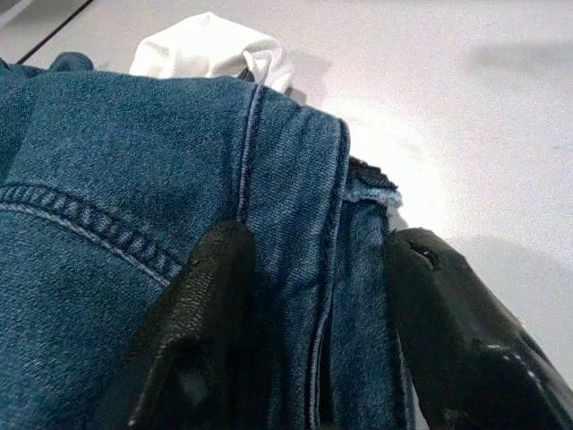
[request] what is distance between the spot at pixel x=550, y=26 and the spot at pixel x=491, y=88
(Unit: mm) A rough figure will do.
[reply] 41 mm
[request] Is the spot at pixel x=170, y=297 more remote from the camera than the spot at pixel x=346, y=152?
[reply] no
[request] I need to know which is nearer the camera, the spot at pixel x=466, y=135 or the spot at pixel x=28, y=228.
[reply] the spot at pixel x=28, y=228
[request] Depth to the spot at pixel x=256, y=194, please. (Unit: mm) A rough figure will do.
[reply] 114 mm
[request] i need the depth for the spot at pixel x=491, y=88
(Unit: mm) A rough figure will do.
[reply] 145 mm
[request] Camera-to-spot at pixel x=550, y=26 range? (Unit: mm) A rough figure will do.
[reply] 152 mm
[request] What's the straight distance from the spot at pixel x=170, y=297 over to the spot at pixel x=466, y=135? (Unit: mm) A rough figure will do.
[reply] 123 mm
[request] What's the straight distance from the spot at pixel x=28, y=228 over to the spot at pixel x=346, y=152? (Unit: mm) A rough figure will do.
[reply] 91 mm
